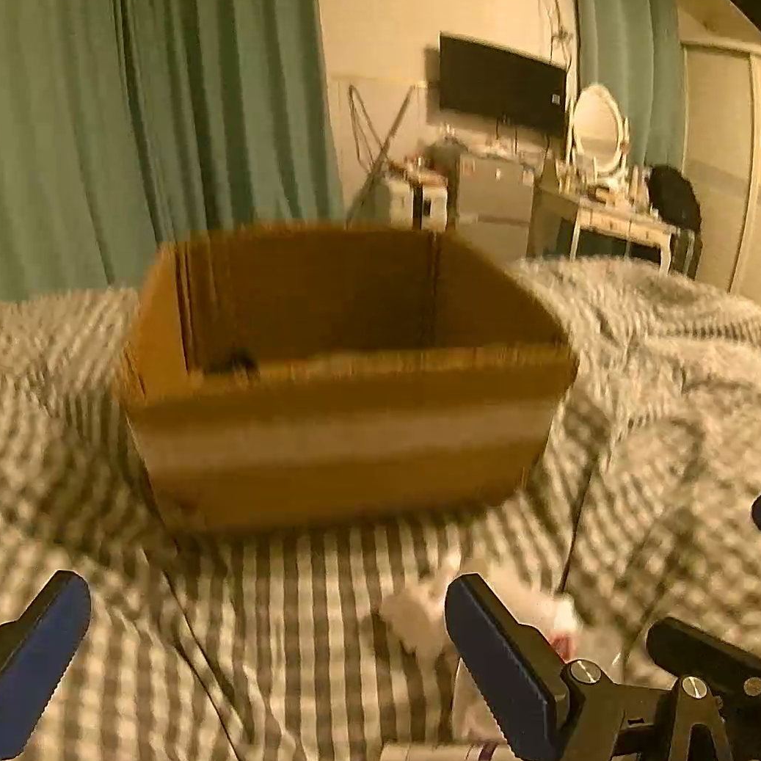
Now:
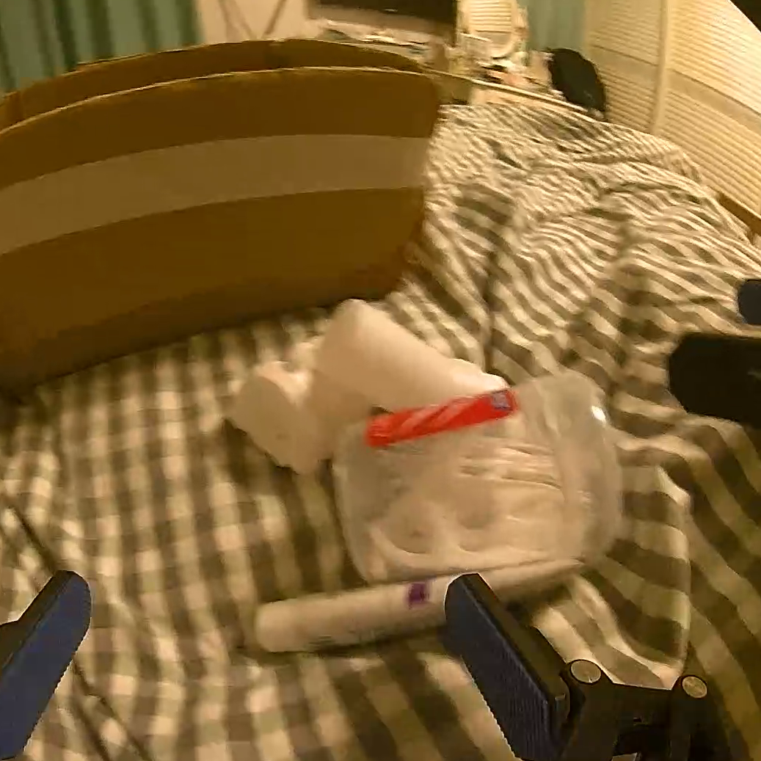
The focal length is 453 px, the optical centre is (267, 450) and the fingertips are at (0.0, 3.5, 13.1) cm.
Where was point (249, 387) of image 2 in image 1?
[401, 599]
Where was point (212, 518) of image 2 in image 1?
[357, 682]
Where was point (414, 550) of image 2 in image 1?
[488, 727]
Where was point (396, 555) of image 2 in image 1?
[476, 728]
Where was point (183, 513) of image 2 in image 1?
[338, 675]
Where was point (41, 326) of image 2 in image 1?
[238, 515]
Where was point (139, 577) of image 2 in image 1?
[300, 715]
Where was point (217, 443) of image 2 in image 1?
[367, 627]
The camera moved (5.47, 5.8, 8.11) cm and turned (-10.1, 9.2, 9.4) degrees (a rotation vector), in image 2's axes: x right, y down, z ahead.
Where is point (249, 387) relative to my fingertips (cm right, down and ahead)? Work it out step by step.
Same point in image 1: (401, 599)
Lens distortion: too large to triangulate
Depth ≈ 18.9 cm
Right of the camera = (x - centre x) * depth / focal length = (249 - 267) * 18.9 / 453 = -0.8 cm
Down from the camera = (y - centre y) * depth / focal length = (387 - 450) * 18.9 / 453 = -2.6 cm
From the fingertips = (right, down, depth) - fingertips = (-0.8, -2.6, 18.9) - (0.0, 3.5, 13.1) = (-0.8, -6.1, 5.8) cm
Between the fingers? no
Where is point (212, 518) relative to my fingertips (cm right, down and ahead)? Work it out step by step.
Same point in image 1: (357, 682)
Lens distortion: too large to triangulate
Depth ≈ 18.5 cm
Right of the camera = (x - centre x) * depth / focal length = (212 - 267) * 18.5 / 453 = -2.2 cm
Down from the camera = (y - centre y) * depth / focal length = (518 - 450) * 18.5 / 453 = 2.8 cm
From the fingertips = (right, down, depth) - fingertips = (-2.2, 2.8, 18.5) - (0.0, 3.5, 13.1) = (-2.2, -0.7, 5.4) cm
Between the fingers? no
